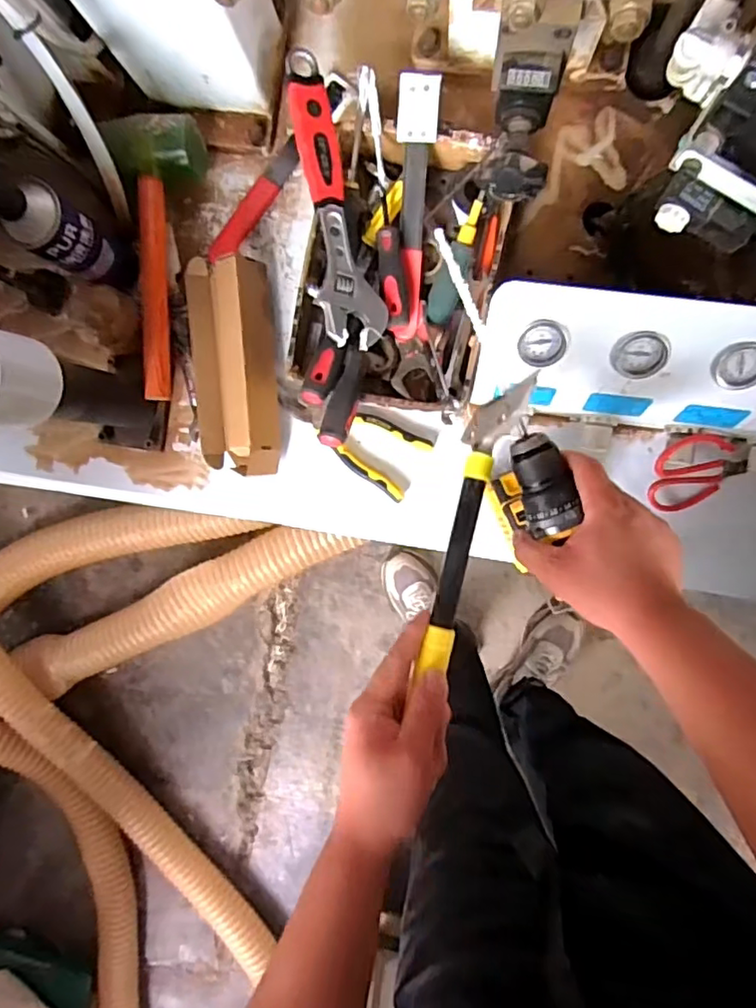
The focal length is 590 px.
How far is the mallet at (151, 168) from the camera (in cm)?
67.3
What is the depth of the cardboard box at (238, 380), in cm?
69.4
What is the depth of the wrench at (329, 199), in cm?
61.4
